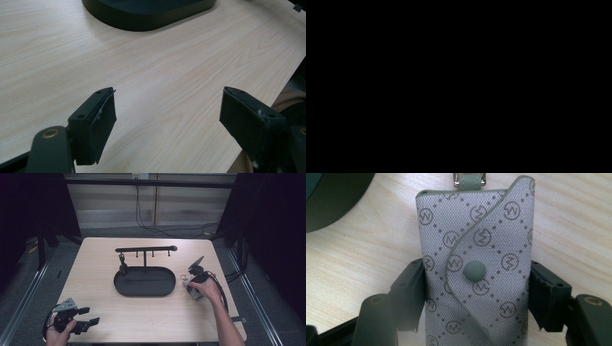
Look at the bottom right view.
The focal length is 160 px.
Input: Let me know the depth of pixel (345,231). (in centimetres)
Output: 10.4 cm
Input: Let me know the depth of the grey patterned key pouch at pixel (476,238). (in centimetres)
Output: 6.5 cm
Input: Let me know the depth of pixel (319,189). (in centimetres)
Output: 7.3 cm
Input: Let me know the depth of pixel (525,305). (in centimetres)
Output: 7.3 cm
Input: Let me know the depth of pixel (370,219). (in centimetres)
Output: 10.1 cm
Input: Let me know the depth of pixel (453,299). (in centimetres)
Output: 7.2 cm
